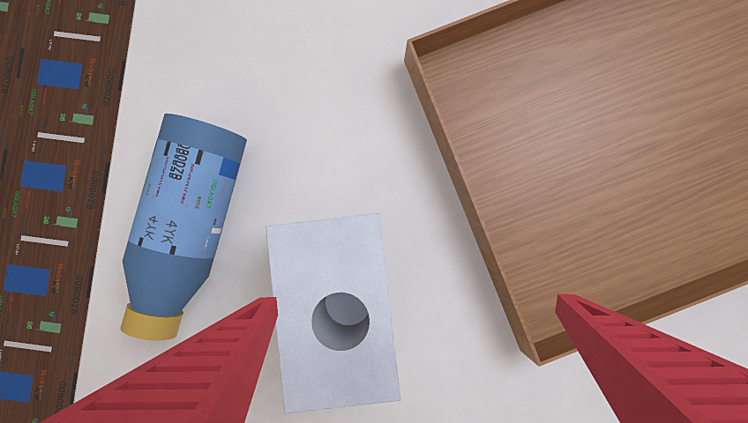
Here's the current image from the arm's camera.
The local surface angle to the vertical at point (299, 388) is 90°.
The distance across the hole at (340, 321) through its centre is 27 millimetres.
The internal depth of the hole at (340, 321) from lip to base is 52 millimetres.
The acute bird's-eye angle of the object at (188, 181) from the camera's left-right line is 75°.
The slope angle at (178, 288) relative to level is 53°.
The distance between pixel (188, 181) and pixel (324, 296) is 98 millimetres.
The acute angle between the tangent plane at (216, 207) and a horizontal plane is 68°.
